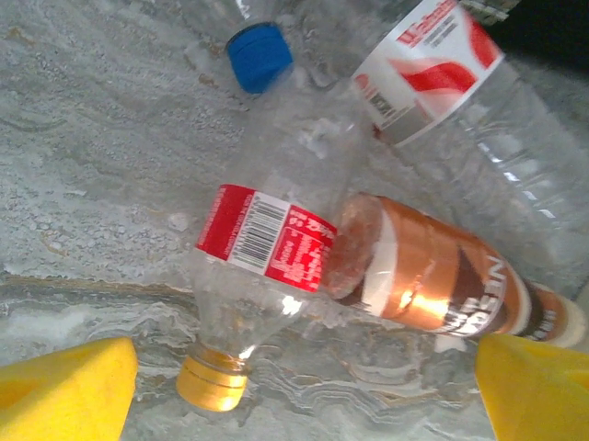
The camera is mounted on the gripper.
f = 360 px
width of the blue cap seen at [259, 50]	30 mm.
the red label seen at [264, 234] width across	31 mm.
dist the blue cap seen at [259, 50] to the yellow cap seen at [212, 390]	156 mm.
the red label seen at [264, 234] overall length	54 mm.
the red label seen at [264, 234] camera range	146 mm.
